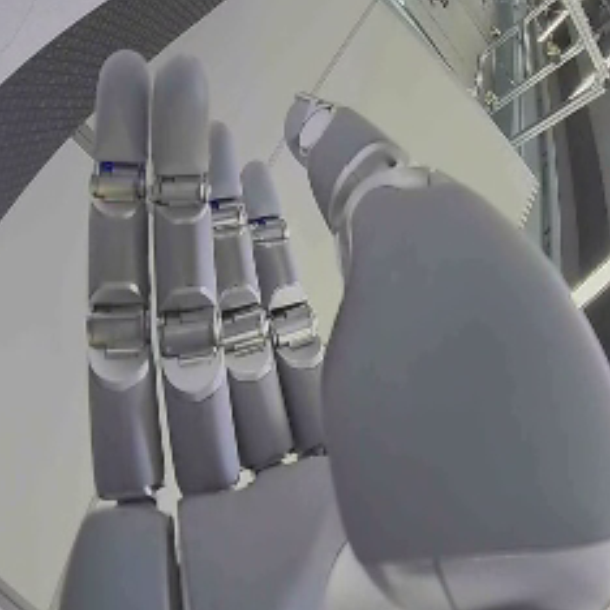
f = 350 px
Compute the depth of point (87,95) in camera coordinates. Give it in cm. Tell me briefly.
Point (87,95) lies at roughly 30.8 cm from the camera.
Compute the depth of point (478,134) in camera coordinates. Give it in cm. Tell me briefly.
Point (478,134) lies at roughly 118.3 cm from the camera.
Compute the depth of point (413,92) in camera coordinates. Give it in cm. Tell me briefly.
Point (413,92) lies at roughly 116.1 cm from the camera.
